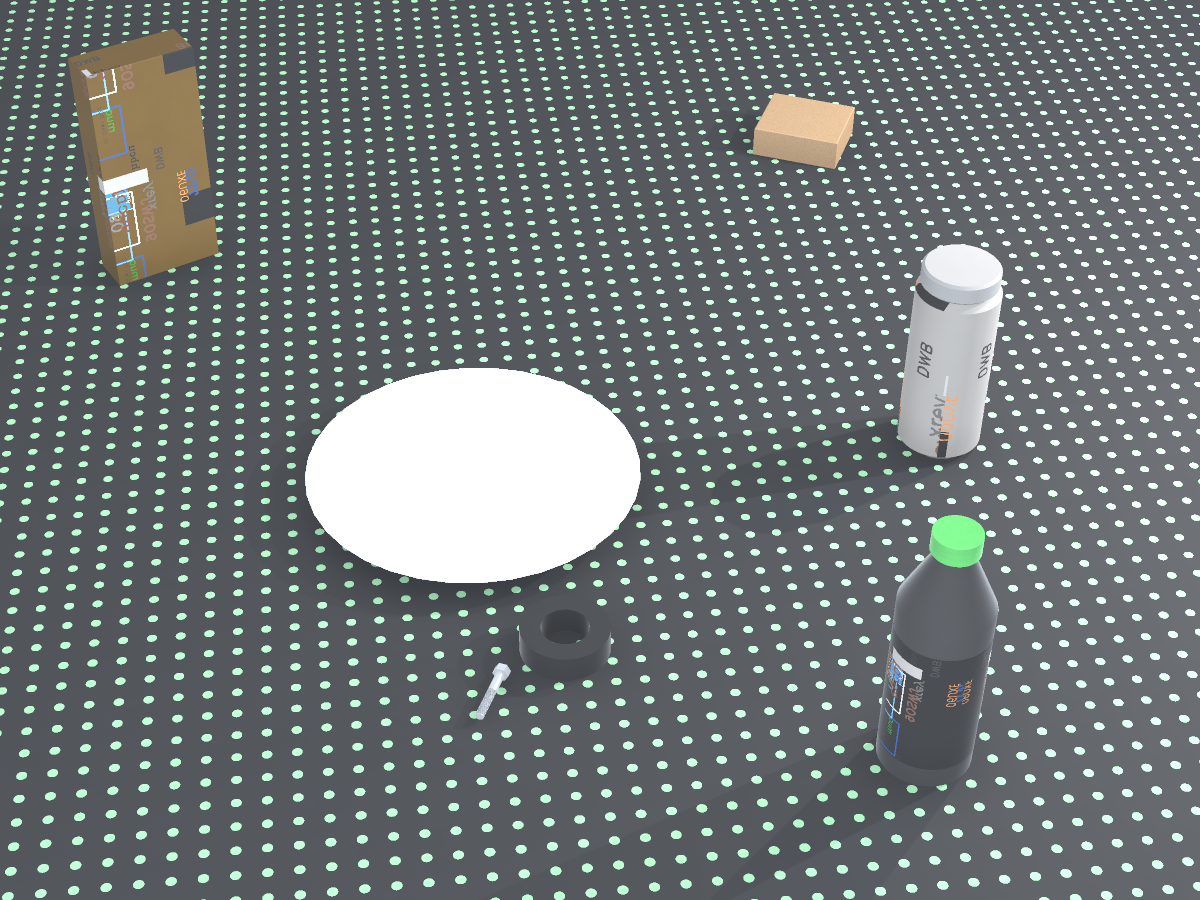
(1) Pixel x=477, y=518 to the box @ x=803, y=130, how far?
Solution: 0.56 meters
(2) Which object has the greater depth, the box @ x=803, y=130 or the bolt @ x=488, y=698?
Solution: the box
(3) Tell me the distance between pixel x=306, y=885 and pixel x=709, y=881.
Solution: 0.23 meters
